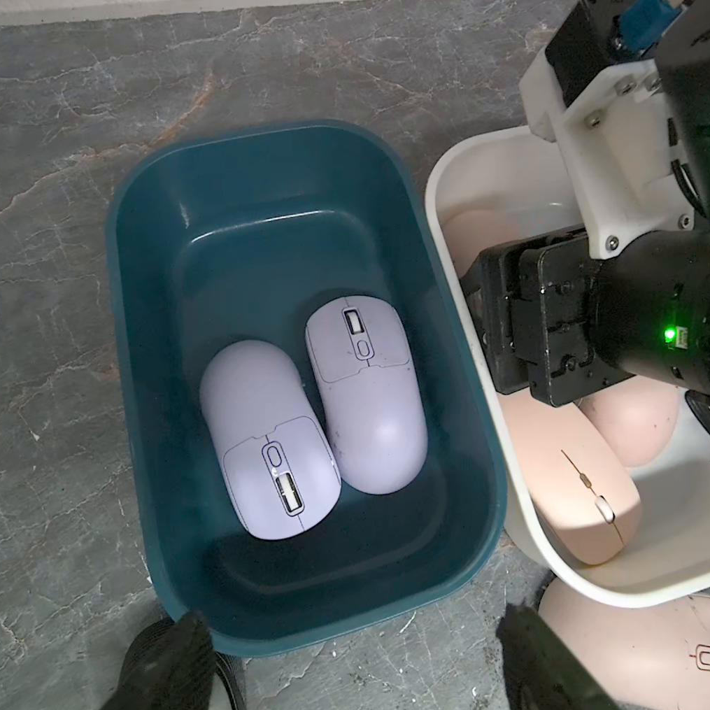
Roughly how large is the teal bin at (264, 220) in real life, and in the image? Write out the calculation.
Actual span ≈ 25.0 cm
Opposite edges: (243, 131), (350, 631)
Span in the image = √((350 − 243)² + (631 − 131)²) = 511 px
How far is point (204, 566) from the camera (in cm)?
24.1
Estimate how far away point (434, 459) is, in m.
0.278
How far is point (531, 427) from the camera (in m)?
0.266
